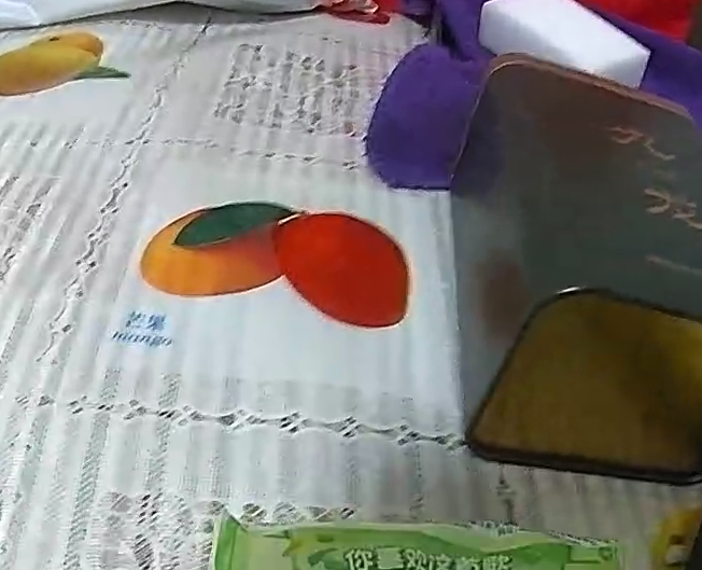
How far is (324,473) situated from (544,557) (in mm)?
67

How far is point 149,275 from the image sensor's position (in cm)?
19.4

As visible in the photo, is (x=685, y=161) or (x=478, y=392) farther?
(x=685, y=161)

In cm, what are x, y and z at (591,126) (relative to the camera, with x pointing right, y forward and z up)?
(6.7, 17.8, 4.8)

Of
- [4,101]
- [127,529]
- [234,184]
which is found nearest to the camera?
[127,529]

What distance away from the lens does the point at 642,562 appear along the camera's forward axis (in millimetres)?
149

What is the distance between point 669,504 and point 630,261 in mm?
79

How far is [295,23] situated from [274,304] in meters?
0.227

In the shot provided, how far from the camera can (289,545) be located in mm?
101

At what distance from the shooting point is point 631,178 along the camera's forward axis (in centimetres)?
16.0

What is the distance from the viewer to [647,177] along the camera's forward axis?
16.3 cm

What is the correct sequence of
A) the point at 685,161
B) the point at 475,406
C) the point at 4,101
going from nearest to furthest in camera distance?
the point at 475,406, the point at 685,161, the point at 4,101

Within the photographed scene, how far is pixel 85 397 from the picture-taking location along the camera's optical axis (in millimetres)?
159

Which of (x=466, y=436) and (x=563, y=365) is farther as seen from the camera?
(x=466, y=436)

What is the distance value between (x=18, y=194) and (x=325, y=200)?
11.1cm

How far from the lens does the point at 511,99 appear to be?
0.186 metres

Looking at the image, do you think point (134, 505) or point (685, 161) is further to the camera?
point (685, 161)

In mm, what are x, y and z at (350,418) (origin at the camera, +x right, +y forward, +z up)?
(0, 167, -34)

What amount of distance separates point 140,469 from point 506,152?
0.121m

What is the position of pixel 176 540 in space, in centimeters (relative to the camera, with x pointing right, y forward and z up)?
(-4.0, 13.5, -5.5)

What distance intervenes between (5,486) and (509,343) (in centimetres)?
12.1

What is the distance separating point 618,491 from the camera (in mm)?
165

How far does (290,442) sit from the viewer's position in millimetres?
159
